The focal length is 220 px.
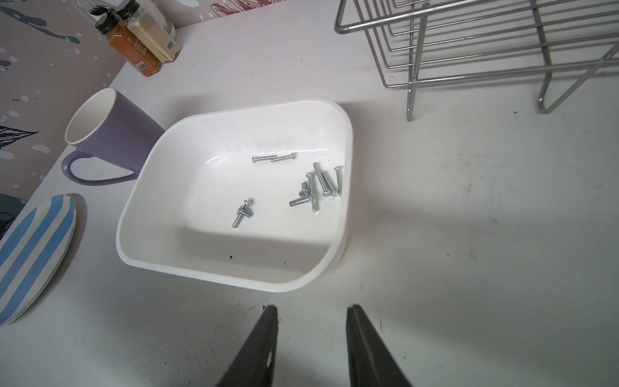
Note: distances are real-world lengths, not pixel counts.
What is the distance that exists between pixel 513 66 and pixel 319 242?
26.4 cm

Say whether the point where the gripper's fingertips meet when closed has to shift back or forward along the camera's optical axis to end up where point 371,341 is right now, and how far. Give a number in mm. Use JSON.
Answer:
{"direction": "back", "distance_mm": 24}

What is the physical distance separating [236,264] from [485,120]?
0.956 ft

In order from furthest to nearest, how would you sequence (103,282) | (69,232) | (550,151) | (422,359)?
(69,232) > (103,282) > (550,151) > (422,359)

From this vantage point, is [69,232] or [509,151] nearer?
[509,151]

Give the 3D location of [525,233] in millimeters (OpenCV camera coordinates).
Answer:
(169, 31, 170)

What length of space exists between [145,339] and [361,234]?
26.2 centimetres

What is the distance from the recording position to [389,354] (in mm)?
68

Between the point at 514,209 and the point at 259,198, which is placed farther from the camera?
the point at 259,198

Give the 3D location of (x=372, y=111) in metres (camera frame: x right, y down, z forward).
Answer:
(0.075, -0.090, 0.262)

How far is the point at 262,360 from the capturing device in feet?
0.242

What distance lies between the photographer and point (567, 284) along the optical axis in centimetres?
15.2

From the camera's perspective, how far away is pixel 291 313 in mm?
202

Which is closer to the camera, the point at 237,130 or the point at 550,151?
the point at 550,151

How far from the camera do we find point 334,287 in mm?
199

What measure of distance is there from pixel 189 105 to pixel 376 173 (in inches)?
14.35

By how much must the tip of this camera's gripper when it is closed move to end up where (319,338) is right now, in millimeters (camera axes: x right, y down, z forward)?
(7, 68, 92)

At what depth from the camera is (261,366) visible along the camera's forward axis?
0.240 ft

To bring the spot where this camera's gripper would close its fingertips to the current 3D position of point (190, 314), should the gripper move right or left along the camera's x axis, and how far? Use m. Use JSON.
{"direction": "left", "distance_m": 0.131}

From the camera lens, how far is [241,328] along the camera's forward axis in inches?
8.35

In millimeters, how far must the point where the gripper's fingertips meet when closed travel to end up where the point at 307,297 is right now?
116

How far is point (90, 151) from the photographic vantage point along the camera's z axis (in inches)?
10.43

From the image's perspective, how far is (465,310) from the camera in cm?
16.4

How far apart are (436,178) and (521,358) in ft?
0.440

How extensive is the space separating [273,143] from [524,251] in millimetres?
259

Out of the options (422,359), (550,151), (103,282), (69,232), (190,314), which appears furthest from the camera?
(69,232)

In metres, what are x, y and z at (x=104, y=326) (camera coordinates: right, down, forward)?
(-0.254, 0.155, 0.267)
